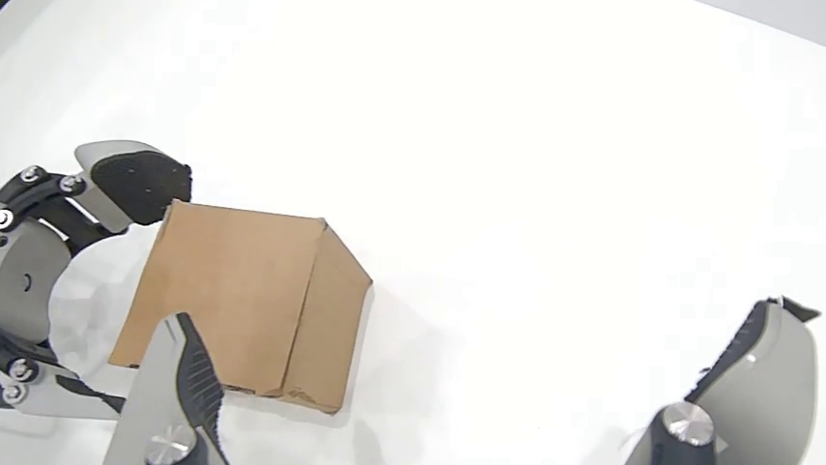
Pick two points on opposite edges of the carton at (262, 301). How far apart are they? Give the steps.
True span ≈ 10.7 cm
Endpoints: (140, 273), (360, 325)
Span in pixels = √((360 - 140)² + (325 - 273)²) = 226 px
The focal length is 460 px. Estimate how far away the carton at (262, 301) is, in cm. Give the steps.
Depth = focal length · true span / span in pixels = 460 · 10.7 / 226 = 21.8 cm
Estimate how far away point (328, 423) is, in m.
0.260
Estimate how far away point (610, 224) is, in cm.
27.7
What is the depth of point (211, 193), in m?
0.318
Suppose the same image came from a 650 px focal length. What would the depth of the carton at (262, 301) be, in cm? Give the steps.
Depth = focal length · true span / span in pixels = 650 · 10.7 / 226 = 30.8 cm
